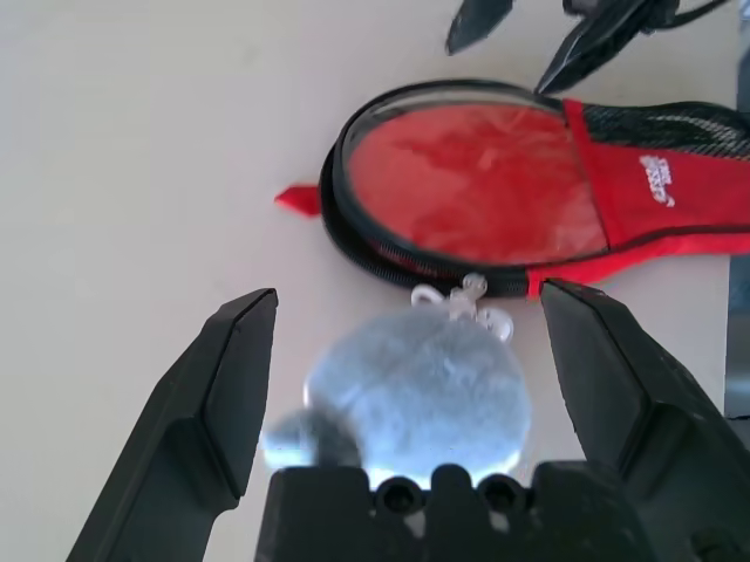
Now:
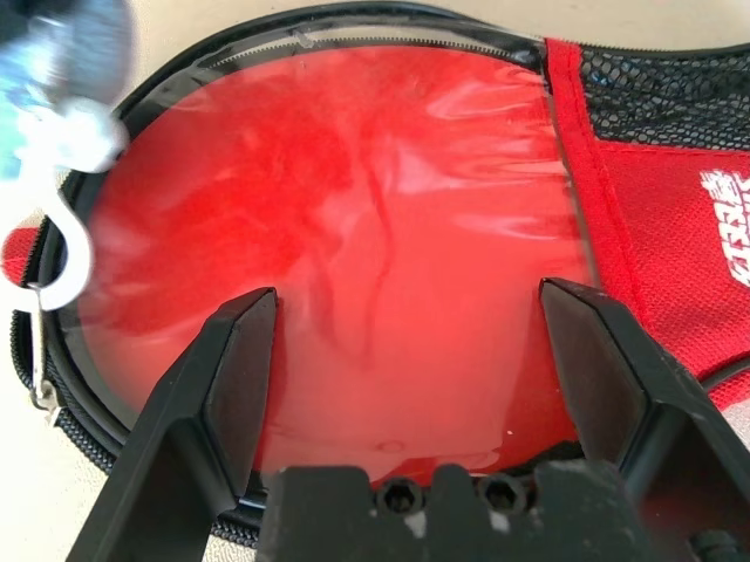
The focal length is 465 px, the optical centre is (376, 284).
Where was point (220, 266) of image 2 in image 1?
[357, 181]
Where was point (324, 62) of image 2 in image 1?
[428, 106]
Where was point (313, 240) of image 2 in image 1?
[403, 179]
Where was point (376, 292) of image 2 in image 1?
[427, 204]
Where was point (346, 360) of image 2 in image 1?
[405, 226]
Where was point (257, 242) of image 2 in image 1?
[376, 175]
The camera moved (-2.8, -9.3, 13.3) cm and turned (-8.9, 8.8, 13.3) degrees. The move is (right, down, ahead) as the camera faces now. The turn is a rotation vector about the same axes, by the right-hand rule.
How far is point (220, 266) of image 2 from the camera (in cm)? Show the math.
In image 1: (357, 181)
Lens distortion: small
With the camera's turn undone = (357, 181) rotated by (8.9, -8.8, -13.3) degrees = (248, 115)
Parallax in y = 115 − 266 = -151 px
Pixels from centre = 115 − 284 = -169 px
Depth = (focal length × move down − pixels from centre × move ahead) / parallax = (465 × (-9.3) − (-169) × 13.3) / (-151) = (-4324.5 − (-2247.7)) / (-151) = -2076.8 / (-151) = 13.8 cm
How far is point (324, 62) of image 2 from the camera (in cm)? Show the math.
In image 1: (428, 106)
Lens distortion: small
With the camera's turn undone = (428, 106) rotated by (8.9, -8.8, -13.3) degrees = (304, 18)
Parallax in y = 18 − 62 = -44 px
Pixels from centre = 18 − 284 = -266 px
Depth = (focal length × move down − pixels from centre × move ahead) / parallax = (465 × (-9.3) − (-266) × 13.3) / (-44) = (-4324.5 − (-3537.8)) / (-44) = -786.7 / (-44) = 17.9 cm
